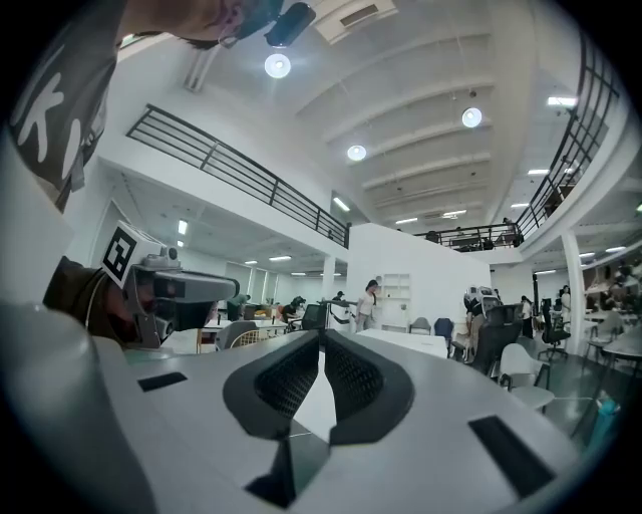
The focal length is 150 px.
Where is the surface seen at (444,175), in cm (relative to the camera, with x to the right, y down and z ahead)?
(490.8, -324.1, 460.2)

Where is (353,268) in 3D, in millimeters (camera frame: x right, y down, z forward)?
(965, 357, 4470)

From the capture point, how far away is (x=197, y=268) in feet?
17.51

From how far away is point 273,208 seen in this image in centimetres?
289.9

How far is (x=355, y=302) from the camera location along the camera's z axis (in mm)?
3779

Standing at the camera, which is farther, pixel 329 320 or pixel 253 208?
pixel 329 320

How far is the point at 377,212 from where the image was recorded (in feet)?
24.79

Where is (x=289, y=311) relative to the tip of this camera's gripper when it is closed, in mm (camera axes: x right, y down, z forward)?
(-1143, 1929, 5105)

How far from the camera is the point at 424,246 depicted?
3.52m

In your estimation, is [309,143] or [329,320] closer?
[329,320]

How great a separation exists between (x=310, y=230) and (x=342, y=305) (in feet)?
6.31

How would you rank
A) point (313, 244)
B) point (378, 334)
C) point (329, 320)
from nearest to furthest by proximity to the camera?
point (378, 334) → point (329, 320) → point (313, 244)

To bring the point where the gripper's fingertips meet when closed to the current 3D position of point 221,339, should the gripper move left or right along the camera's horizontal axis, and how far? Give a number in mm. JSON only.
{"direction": "left", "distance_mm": 1017}

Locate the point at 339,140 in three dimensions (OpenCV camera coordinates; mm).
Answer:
(615, -3951, 4376)

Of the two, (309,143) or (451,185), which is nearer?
(309,143)

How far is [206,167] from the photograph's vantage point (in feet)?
6.81

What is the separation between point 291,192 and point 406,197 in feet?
18.22

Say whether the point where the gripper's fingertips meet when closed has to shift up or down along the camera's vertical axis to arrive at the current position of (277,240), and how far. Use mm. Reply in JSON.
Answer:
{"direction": "up", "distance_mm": 471}

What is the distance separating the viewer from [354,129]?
3928 mm

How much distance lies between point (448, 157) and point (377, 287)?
5.43 metres

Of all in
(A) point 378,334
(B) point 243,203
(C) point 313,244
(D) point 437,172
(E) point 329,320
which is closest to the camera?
(A) point 378,334

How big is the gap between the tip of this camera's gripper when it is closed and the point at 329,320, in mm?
3405

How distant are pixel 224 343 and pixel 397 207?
27.945 ft

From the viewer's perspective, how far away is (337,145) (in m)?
4.58

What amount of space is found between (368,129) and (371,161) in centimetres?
134.4

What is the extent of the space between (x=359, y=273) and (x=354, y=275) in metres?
0.16

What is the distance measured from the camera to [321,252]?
13.184 feet
